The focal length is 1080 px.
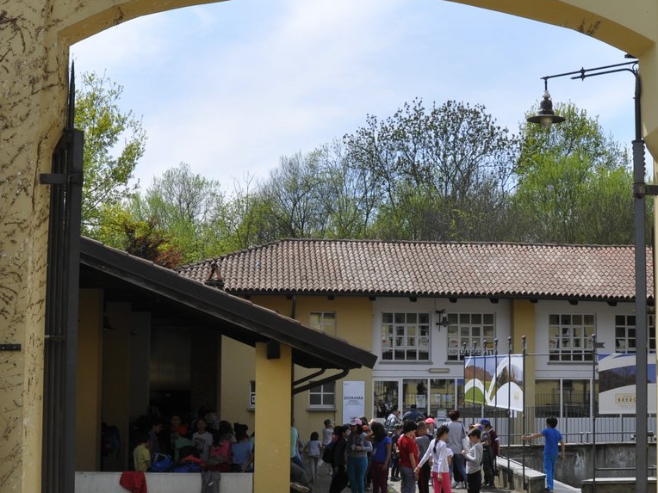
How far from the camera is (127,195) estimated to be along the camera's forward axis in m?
36.1

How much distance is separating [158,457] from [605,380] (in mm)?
7844

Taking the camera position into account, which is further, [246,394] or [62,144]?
[246,394]

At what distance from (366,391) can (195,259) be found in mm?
17780

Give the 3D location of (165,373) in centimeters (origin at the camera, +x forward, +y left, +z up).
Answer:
(2531, 380, -298)

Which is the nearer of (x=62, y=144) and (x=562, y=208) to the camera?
(x=62, y=144)

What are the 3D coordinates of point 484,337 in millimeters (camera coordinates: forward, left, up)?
(35964, -5206, -3060)

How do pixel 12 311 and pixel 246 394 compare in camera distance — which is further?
pixel 246 394

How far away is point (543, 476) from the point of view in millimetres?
19880

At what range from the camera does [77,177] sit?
22.1ft

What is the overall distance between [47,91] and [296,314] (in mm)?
28498

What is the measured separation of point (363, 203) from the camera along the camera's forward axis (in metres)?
47.2

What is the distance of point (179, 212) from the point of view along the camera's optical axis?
171 feet

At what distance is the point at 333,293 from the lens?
3467 centimetres

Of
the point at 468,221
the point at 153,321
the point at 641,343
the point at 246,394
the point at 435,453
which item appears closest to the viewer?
the point at 641,343

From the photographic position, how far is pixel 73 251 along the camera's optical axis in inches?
267

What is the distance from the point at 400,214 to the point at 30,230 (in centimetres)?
3962

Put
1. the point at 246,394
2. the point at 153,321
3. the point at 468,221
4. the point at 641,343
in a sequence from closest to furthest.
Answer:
the point at 641,343 → the point at 153,321 → the point at 246,394 → the point at 468,221

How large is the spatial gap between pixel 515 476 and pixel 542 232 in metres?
26.3

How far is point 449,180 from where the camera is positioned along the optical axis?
45.9 meters

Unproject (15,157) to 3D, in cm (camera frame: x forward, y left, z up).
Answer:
(663, 190, 54)

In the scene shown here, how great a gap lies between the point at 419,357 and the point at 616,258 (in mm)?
8162

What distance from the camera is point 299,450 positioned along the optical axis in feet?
71.2
